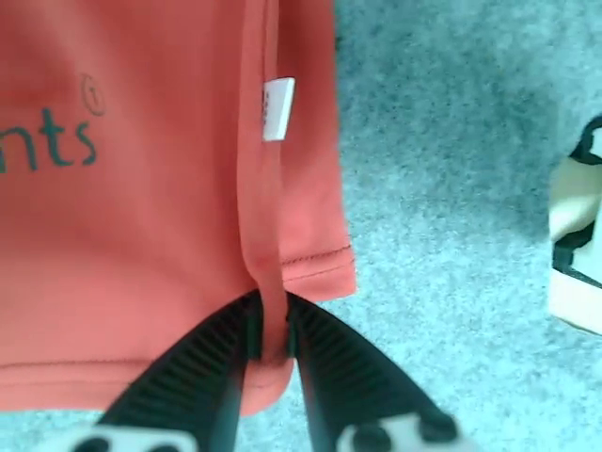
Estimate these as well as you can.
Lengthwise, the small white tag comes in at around 1.7 centimeters.
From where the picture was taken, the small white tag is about 12.0 centimeters away.
